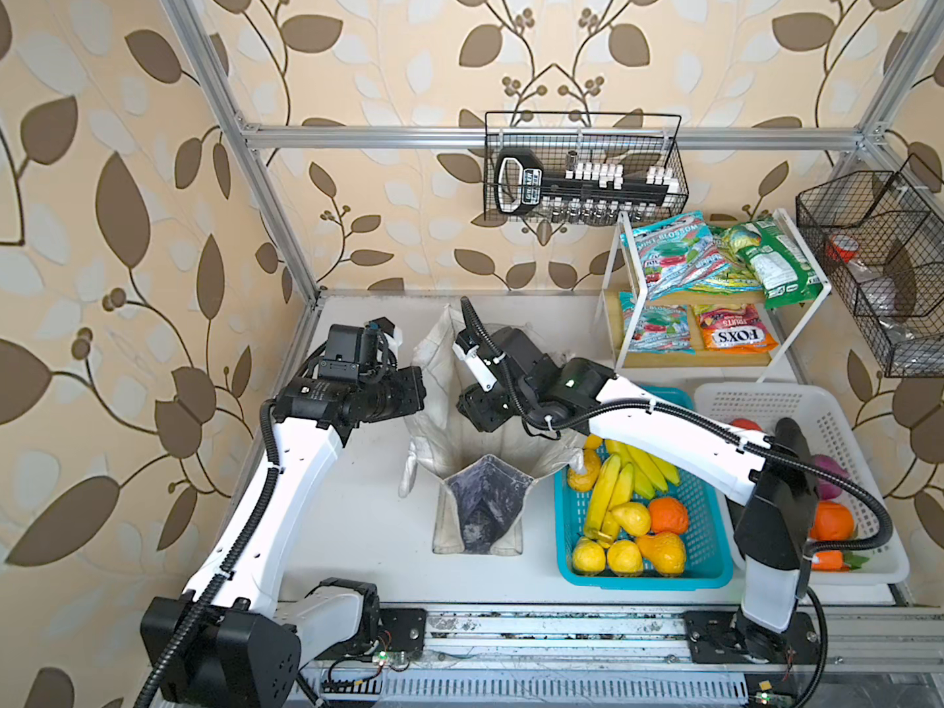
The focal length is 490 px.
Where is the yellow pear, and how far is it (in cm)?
(666, 550), 78.1 cm
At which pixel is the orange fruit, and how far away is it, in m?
(665, 513), 0.819 m
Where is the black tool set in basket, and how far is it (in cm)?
(581, 192), 85.3 cm
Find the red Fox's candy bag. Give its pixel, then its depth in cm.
(729, 330), 91.3 cm
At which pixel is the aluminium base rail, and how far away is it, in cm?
(415, 641), 74.7 cm
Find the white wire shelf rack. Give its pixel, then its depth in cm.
(694, 294), 76.6 cm
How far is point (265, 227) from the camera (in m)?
1.072
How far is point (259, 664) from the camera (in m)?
0.389
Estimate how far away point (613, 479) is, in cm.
87.5
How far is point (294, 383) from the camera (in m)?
0.540
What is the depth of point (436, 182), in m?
1.021
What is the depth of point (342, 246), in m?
1.167
